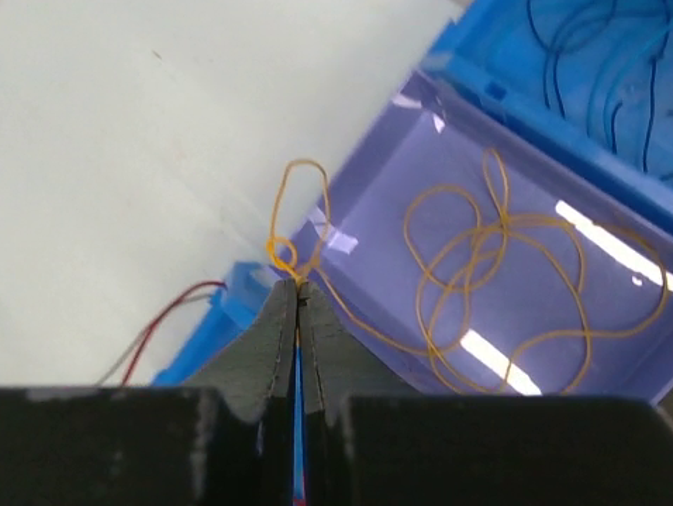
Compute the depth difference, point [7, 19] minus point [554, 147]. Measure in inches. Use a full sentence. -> Relative to point [554, 147], point [7, 19] is further back by 10.9 inches.
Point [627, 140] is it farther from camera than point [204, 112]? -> No.
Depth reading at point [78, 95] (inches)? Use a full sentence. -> In this image, the depth of point [78, 95] is roughly 21.1 inches.
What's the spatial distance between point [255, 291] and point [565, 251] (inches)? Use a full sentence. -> The straight-line distance between point [255, 291] and point [565, 251] is 8.3 inches.
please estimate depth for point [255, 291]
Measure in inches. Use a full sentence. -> The image puts point [255, 291] at a depth of 14.7 inches.
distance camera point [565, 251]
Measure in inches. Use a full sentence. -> The estimated depth of point [565, 251] from the camera is 15.0 inches.
